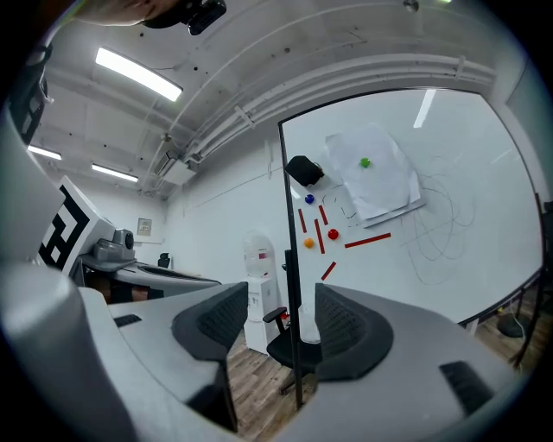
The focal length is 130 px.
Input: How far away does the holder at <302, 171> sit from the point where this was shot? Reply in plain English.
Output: Roughly 38.5 centimeters.
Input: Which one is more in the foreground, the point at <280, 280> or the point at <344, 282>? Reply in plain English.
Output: The point at <344, 282> is closer.
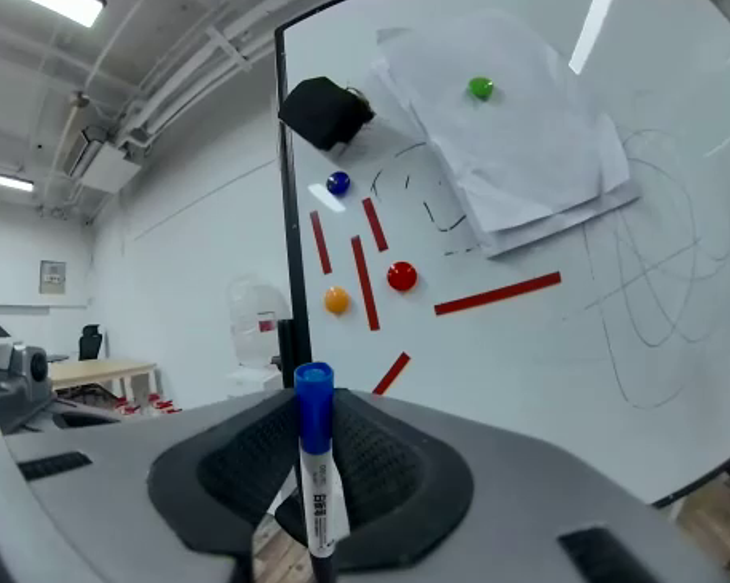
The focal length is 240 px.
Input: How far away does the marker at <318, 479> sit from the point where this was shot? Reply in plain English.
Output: Roughly 10.9 centimeters.
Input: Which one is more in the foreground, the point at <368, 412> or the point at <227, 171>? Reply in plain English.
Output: The point at <368, 412> is closer.
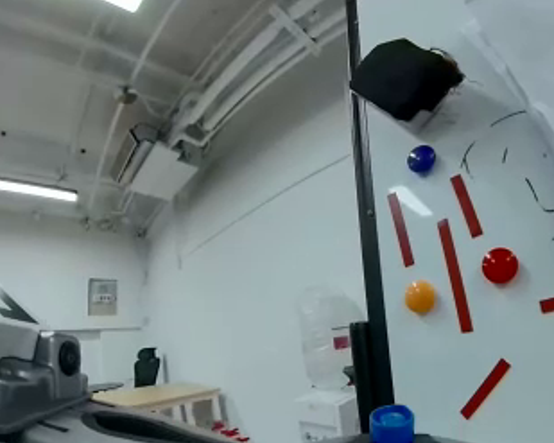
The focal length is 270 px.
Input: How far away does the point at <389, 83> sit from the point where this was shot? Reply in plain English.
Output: Roughly 25.8 centimeters.
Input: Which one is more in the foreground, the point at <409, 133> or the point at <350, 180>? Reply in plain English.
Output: The point at <409, 133> is closer.
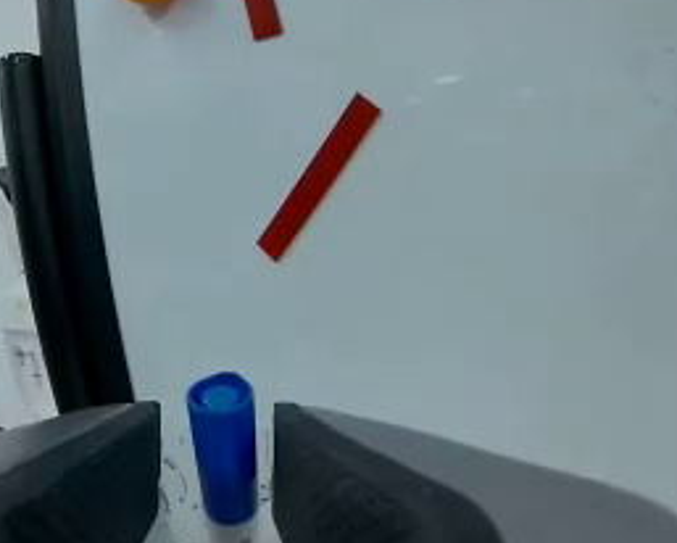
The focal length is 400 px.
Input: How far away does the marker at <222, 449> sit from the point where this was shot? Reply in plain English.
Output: Roughly 10.5 centimeters.
